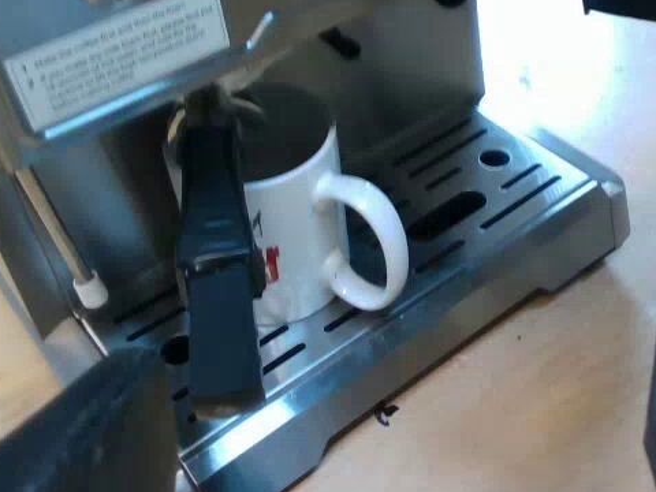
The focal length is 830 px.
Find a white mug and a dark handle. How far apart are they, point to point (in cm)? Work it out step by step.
White mug: at (298, 192), depth ≈ 36.6 cm
Dark handle: at (219, 263), depth ≈ 25.9 cm
Offset across the image ≈ 2.8 cm
Depth offset = 36.6 − 25.9 = 10.7 cm
Total distance = √(offset across the image² + depth offset²) = √(2.8² + 10.7²) = 11.1 cm
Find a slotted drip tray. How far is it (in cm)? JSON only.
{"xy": [465, 183], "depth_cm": 49.4}
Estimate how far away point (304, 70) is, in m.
0.447
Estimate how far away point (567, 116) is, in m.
0.631
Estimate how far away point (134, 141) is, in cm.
39.3
